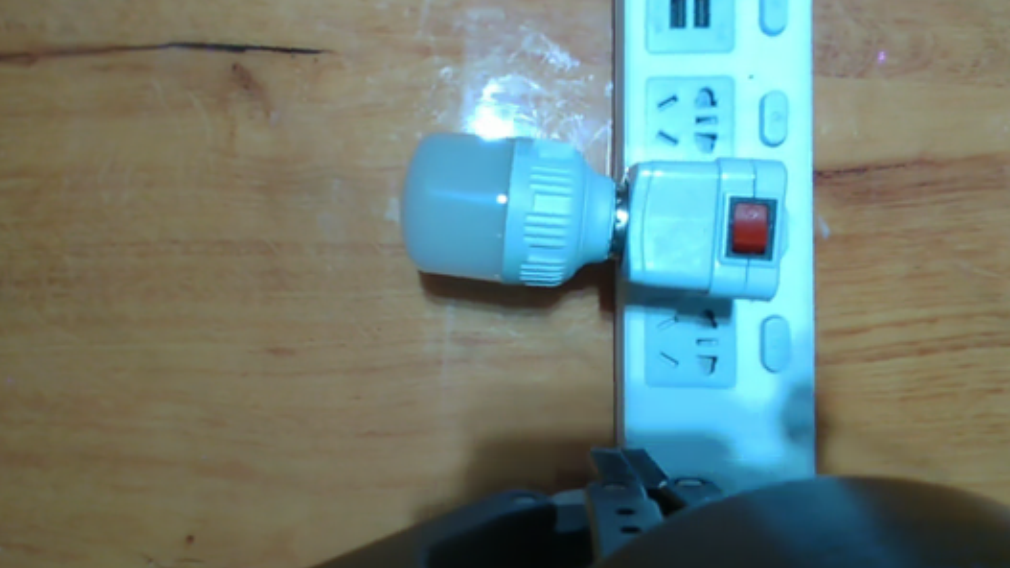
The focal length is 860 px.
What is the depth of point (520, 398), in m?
0.36
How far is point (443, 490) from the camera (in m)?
0.36
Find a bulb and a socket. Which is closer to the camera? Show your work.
Bulb: at (508, 210), depth ≈ 27.0 cm
Socket: at (687, 116), depth ≈ 32.6 cm
Compare the depths: 27.0 < 32.6
Closer to the camera: bulb
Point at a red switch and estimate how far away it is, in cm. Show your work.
Pixel: (752, 215)
Edges: (748, 253), (753, 201)
Span in the image = √((753 - 748)² + (253 - 201)²) = 52 px
Real span ≈ 1.5 cm
Depth = focal length · real span / span in the image = 860 · 1.5 / 52 = 24.8 cm
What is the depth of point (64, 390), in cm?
36.6
